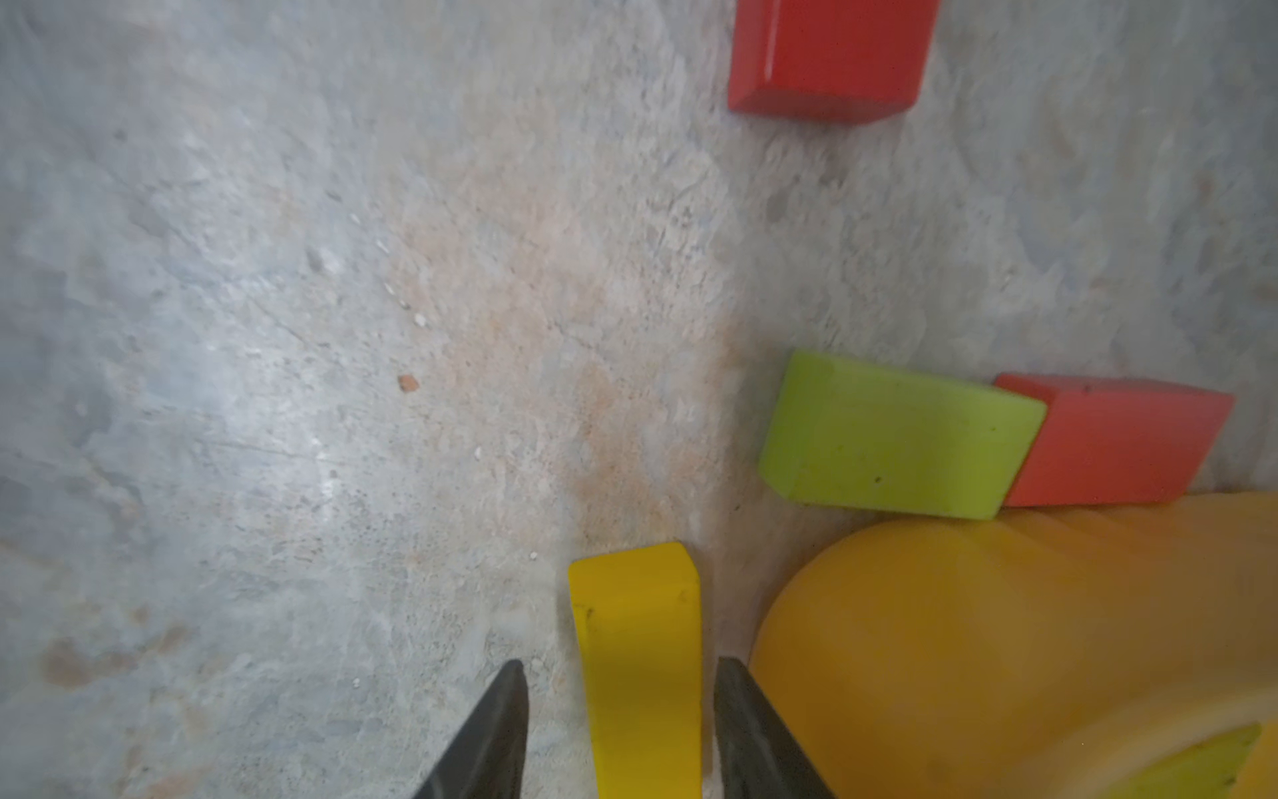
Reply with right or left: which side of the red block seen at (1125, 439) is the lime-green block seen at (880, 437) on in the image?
left
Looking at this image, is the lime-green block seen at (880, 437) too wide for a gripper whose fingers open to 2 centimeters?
yes
